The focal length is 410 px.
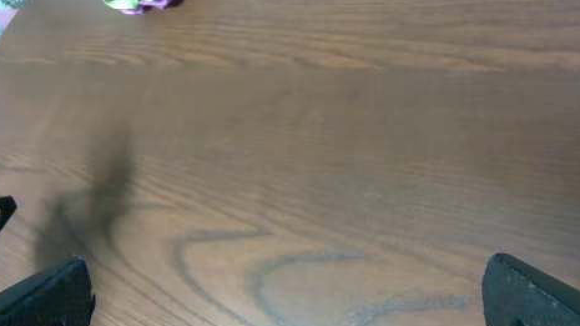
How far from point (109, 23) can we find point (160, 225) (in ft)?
1.36

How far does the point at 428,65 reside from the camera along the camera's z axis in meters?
0.37

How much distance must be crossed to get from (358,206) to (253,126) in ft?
0.48

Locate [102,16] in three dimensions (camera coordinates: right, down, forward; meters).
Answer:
(-0.323, -0.251, 0.673)

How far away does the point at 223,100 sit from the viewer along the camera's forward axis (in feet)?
1.50

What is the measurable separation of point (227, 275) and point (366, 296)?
0.407ft

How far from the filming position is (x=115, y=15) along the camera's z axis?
25.73 inches

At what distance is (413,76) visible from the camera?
1.214ft

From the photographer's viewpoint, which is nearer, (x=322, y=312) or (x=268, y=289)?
(x=322, y=312)

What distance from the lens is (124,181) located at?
0.47 meters

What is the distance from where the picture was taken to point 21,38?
2.547 ft

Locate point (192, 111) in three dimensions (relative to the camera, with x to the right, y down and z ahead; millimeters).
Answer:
(-115, -61, 472)

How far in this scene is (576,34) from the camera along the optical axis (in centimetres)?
32.4

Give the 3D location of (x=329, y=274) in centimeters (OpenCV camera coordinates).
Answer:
(3.1, 8.7, 32.6)

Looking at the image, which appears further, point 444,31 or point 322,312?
point 444,31

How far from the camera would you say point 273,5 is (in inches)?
19.52

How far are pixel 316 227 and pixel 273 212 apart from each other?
4.4cm

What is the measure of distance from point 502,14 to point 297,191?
24.5cm

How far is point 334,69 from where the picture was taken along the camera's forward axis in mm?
412

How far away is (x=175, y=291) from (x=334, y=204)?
0.553 ft

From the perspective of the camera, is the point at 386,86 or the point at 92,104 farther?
the point at 92,104

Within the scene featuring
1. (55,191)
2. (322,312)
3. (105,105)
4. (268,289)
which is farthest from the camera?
(105,105)

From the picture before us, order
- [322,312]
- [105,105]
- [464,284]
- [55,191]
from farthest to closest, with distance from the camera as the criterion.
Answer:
[105,105]
[55,191]
[322,312]
[464,284]
